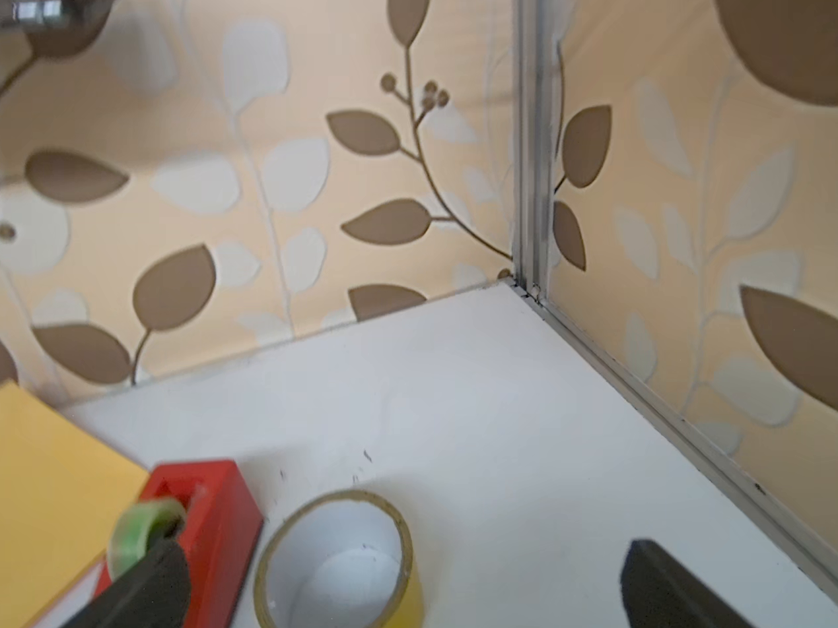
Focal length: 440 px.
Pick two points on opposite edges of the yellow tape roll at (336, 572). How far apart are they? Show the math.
True size ≈ 8.8 cm
Edges: (256, 615), (419, 581)
Apparent size = √((419 - 256)² + (615 - 581)²) = 167 px
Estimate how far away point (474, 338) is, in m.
0.489
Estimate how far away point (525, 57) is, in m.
0.472
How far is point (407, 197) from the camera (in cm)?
53.8
